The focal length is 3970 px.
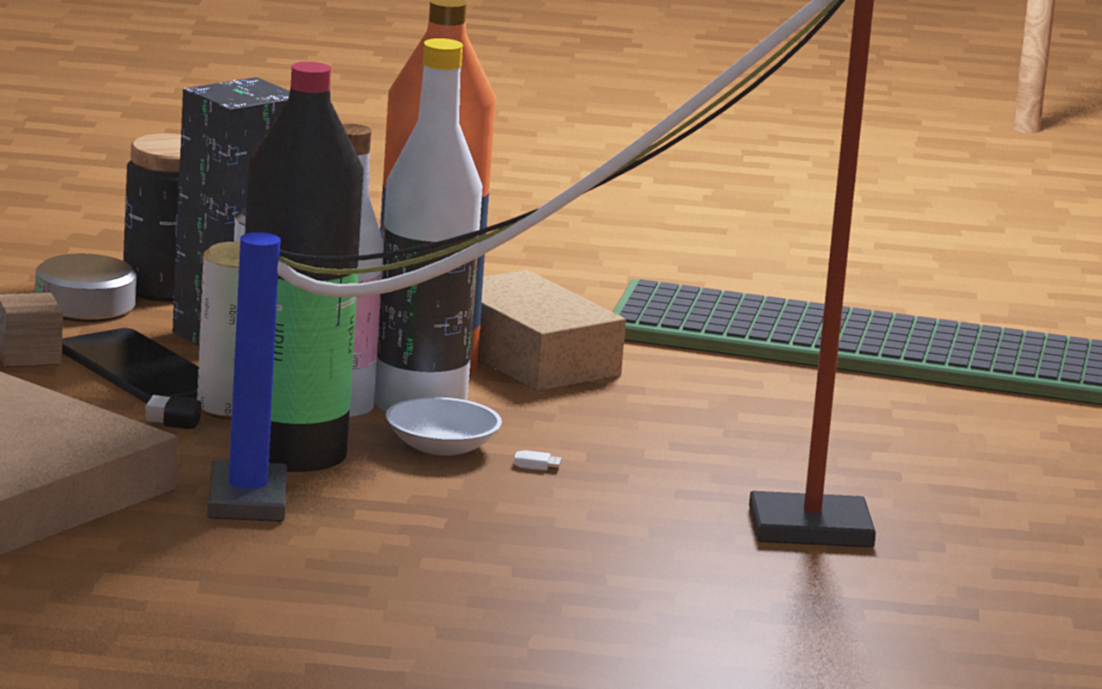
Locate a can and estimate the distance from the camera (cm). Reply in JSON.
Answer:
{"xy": [88, 286], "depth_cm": 333.0}

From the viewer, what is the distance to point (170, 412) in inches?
122.71

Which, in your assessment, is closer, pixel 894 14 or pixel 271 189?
pixel 271 189

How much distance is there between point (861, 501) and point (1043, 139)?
1.12m

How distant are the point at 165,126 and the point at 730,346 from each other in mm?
771

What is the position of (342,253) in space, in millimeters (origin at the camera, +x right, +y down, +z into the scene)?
(-158, -69, 3011)

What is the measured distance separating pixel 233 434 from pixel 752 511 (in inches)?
15.75

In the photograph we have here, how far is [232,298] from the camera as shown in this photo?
311.3cm

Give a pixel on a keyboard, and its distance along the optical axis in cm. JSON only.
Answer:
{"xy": [864, 340], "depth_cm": 339.1}

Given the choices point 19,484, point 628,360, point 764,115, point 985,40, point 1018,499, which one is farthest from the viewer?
point 985,40

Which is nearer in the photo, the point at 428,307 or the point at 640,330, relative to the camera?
the point at 428,307

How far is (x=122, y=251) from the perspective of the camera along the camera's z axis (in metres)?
3.53

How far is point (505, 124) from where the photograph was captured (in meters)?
3.98

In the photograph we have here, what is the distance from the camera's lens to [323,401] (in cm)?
304.4

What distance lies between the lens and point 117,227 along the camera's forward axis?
358.6 centimetres

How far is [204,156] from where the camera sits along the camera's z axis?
3.25 meters

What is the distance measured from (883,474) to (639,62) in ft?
3.88

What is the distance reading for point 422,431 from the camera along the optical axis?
314.6 centimetres

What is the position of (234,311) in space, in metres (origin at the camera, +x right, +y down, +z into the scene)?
(-0.248, -0.026, 3.117)
